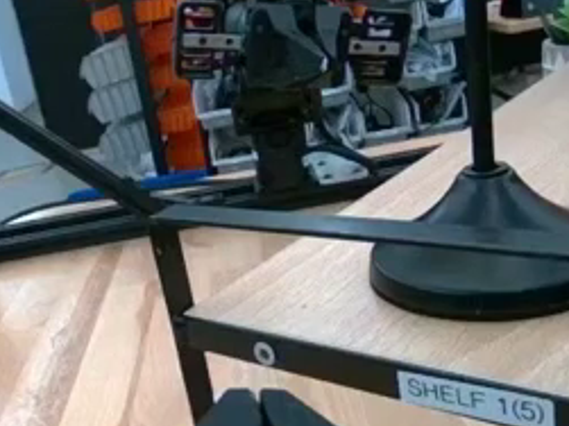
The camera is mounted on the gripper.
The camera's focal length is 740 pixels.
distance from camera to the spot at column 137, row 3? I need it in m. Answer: 3.177
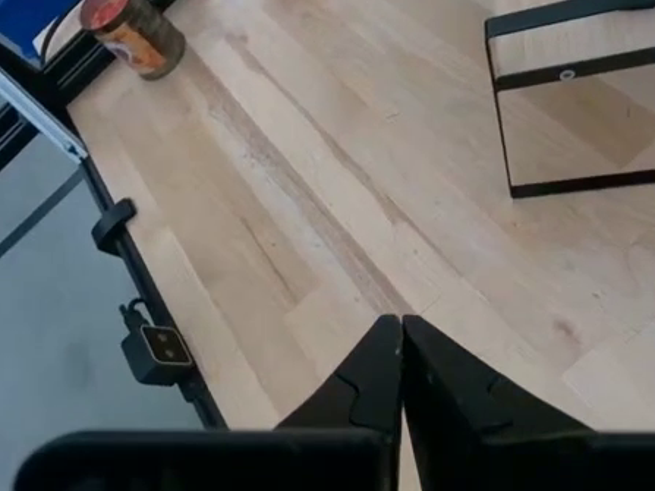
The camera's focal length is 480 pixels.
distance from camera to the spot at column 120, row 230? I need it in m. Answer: 0.564
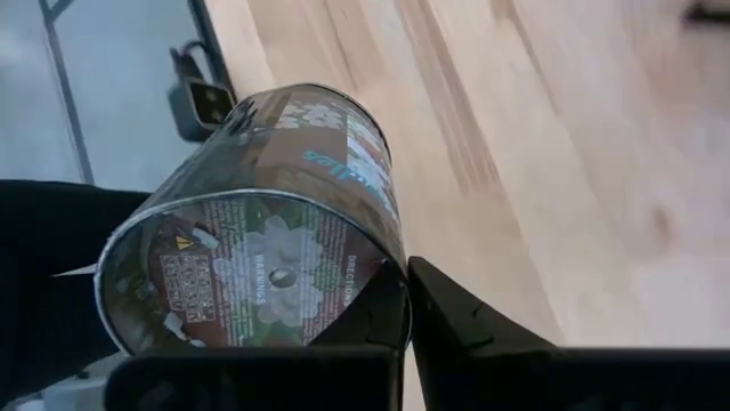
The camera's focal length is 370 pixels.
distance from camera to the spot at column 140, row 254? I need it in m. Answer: 0.098
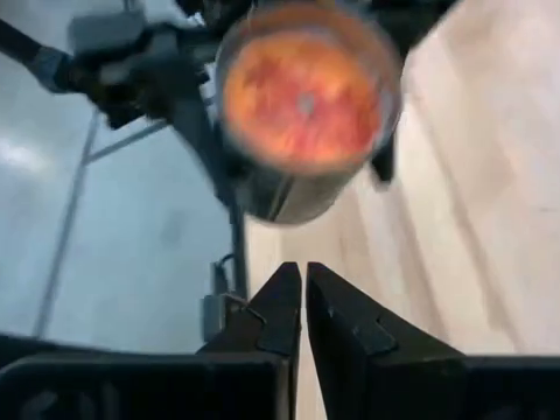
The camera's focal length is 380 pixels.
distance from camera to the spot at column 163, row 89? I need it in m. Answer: 0.163
